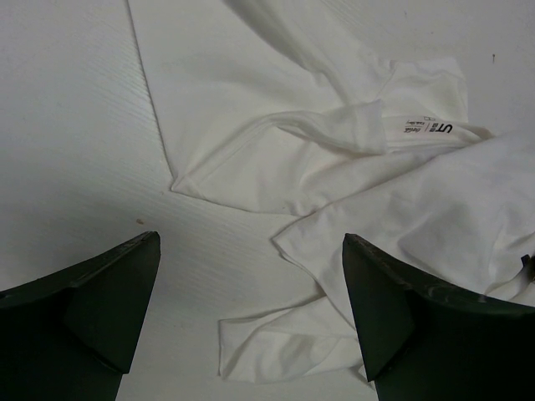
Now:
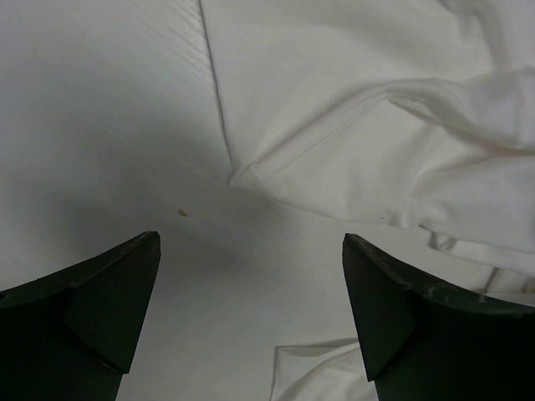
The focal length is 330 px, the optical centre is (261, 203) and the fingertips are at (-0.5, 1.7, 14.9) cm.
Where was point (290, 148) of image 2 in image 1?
[212, 162]
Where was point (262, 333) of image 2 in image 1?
[206, 310]
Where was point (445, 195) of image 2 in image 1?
[323, 187]
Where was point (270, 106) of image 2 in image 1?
[195, 134]
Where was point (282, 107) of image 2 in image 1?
[204, 134]
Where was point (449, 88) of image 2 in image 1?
[311, 116]
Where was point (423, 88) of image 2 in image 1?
[293, 117]
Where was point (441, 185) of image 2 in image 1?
[319, 181]
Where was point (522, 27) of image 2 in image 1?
[352, 79]
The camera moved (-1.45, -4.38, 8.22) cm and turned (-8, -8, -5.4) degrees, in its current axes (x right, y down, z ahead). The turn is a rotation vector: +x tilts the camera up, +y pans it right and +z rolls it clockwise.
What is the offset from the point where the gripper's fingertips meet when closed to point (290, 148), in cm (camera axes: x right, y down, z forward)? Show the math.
Match in image 1: (212, 162)
Lens distortion: small
Without the rotation = (212, 162) rotated by (8, 8, 5.4) degrees = (264, 112)
Disparity in y = 112 - 148 = -36 px
Pixels from centre = 112 - 203 = -91 px
Depth = (focal length * move down - pixels from centre * move ahead) / disparity = (330 * (-4.38) - (-91) * 8.22) / (-36) = (-1445.4 - (-748.02)) / (-36) = -697.38 / (-36) = 19.4 cm
Right of the camera = (x - centre x) * depth / focal length = (290 - 261) * 19.4 / 330 = 1.7 cm
Down from the camera = (y - centre y) * depth / focal length = (148 - 203) * 19.4 / 330 = -3.2 cm
From the fingertips = (right, down, depth) - fingertips = (1.7, -3.2, 19.4) - (-0.5, 1.7, 14.9) = (2.2, -4.9, 4.5) cm
Between the fingers? no
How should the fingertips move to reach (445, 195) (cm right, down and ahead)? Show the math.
Match in image 1: (323, 187)
Lens distortion: small
Without the rotation = (323, 187) rotated by (8, 8, 5.4) degrees = (377, 147)
Disparity in x = 377 - 445 = -68 px
Pixels from centre = 377 - 261 = 116 px
Depth = (focal length * move right - pixels from centre * move ahead) / disparity = (330 * (-1.45) - 116 * 8.22) / (-68) = (-478.5 - 953.52) / (-68) = -1432.02 / (-68) = 21.1 cm
Right of the camera ~ 12.0 cm
Down from the camera ~ -0.6 cm
From the fingertips = (right, down, depth) - fingertips = (12.0, -0.6, 21.1) - (-0.5, 1.7, 14.9) = (12.5, -2.3, 6.2) cm
Between the fingers? no
